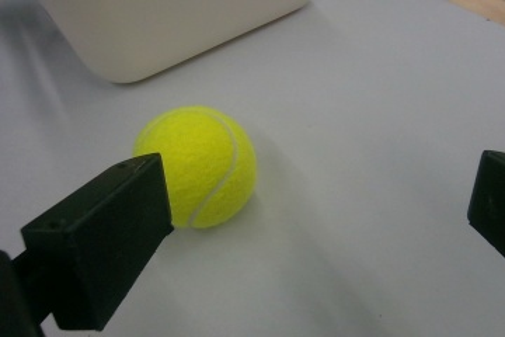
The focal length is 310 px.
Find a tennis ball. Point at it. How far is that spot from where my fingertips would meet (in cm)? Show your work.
Where the fingertips would meet: at (321, 186), depth: about 11.2 cm
Tennis ball: at (199, 139), depth: about 14.7 cm
Ahead = object depth - fingertip depth = 14.7 - 11.2 = 3.5 cm
Right of the fingertips: about -5.6 cm
Down from the fingertips: about -2.0 cm
Straight-line distance = sqrt(ahead^2 + right^2 + down^2) = sqrt(3.5^2 + (-5.6)^2 + (-2.0)^2) = 6.9 cm
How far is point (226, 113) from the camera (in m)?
0.246
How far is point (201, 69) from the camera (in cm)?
27.8
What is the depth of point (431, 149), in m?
0.224
